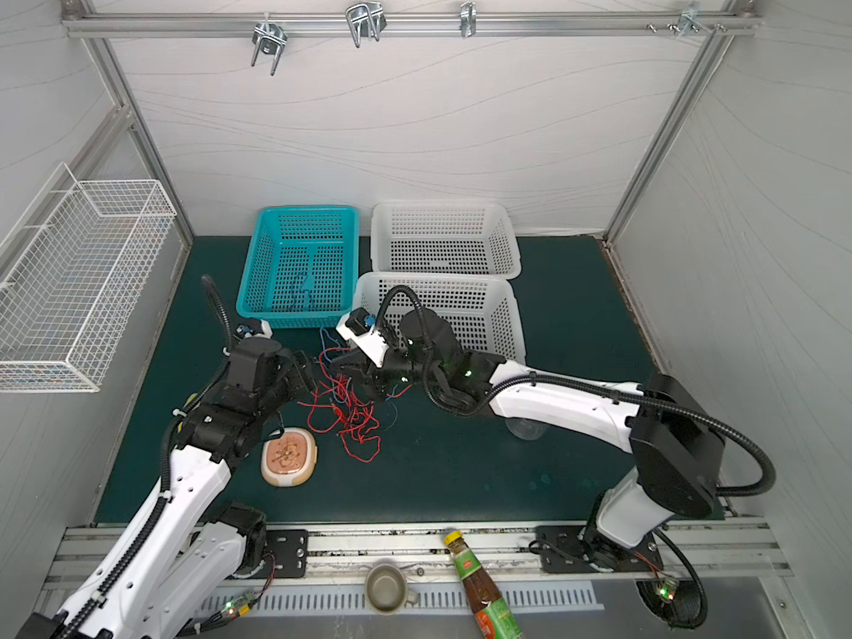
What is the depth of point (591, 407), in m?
0.500
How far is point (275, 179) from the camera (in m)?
1.145
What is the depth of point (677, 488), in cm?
45.3
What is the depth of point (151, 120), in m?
1.009
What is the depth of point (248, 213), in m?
1.189
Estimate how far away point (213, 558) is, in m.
0.578
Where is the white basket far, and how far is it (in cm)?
(470, 239), 123.3 cm
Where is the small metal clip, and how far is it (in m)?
(468, 22), 0.803 m
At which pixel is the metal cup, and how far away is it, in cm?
(387, 592), 71.2 cm
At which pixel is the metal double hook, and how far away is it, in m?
(365, 19), 0.779 m
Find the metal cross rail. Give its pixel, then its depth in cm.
(73, 25), 78.9 cm
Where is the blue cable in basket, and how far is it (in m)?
(316, 284), 1.134 m
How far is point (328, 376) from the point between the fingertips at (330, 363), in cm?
8.0
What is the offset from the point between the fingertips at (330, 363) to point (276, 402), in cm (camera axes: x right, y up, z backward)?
-6.5, -3.8, 10.3
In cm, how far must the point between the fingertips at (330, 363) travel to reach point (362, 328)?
13.5
